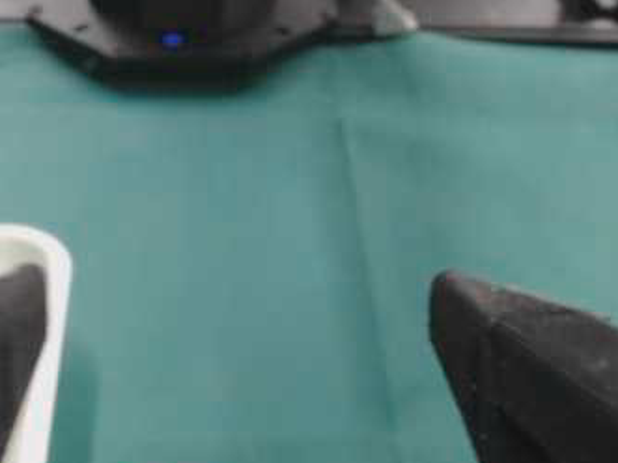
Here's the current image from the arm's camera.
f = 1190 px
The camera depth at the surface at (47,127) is 70.8 cm.
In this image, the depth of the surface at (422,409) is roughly 53.7 cm.
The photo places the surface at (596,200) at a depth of 68.5 cm.
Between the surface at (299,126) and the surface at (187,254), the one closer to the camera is the surface at (187,254).
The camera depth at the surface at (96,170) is 67.5 cm.
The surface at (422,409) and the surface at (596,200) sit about 20.7 cm from each other.
